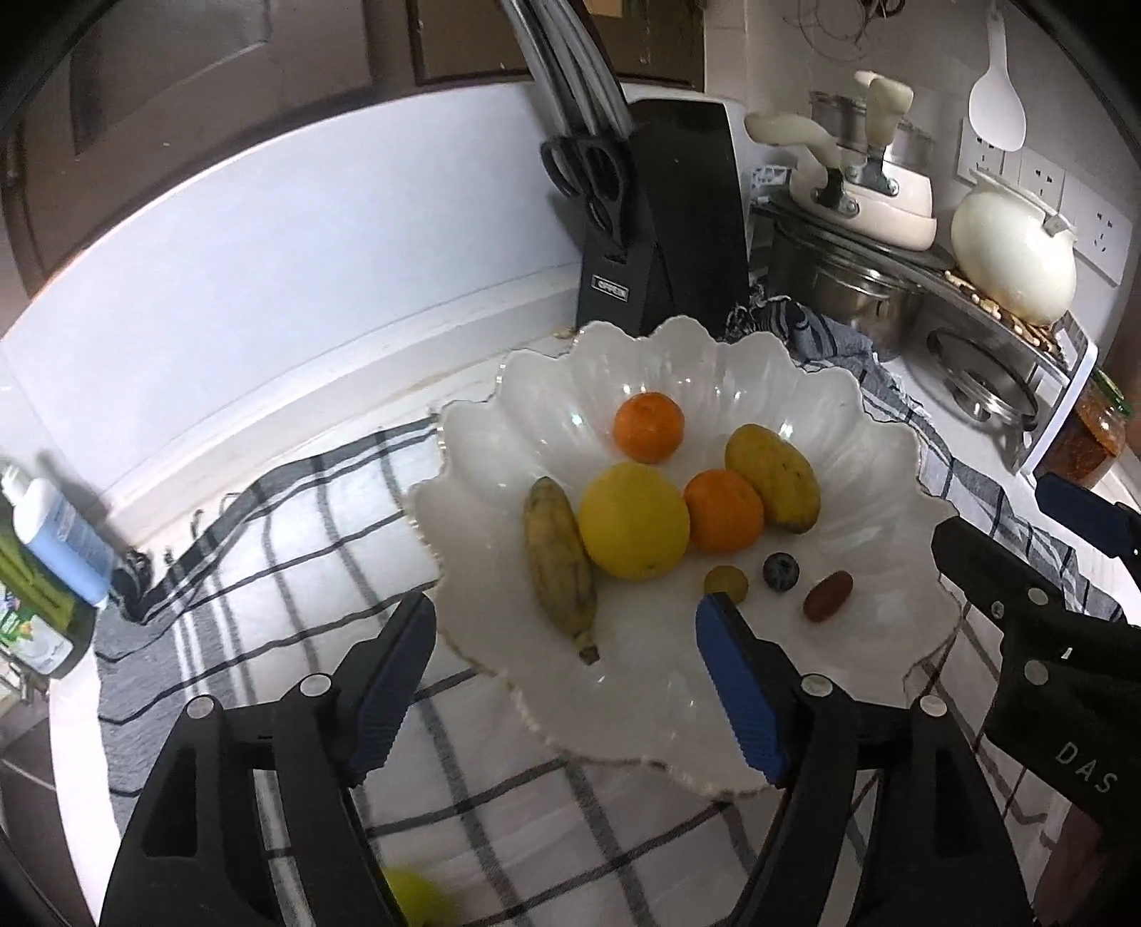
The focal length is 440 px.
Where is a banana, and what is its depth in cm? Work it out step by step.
Location: (560, 567)
Opposite edges: (530, 577), (592, 566)
Size in the image = √((592 − 530)² + (577 − 566)²) = 63 px
True size ≈ 3.1 cm
Depth = focal length × true size ÷ size in the image = 440 × 3.1 ÷ 63 = 21.7 cm
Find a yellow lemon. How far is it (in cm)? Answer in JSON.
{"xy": [633, 521], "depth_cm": 20.2}
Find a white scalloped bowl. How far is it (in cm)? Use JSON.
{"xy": [500, 457], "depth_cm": 25.2}
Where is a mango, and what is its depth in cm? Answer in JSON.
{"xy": [774, 476], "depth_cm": 23.1}
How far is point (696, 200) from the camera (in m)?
0.27
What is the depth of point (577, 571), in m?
0.21
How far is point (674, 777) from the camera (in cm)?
12.0
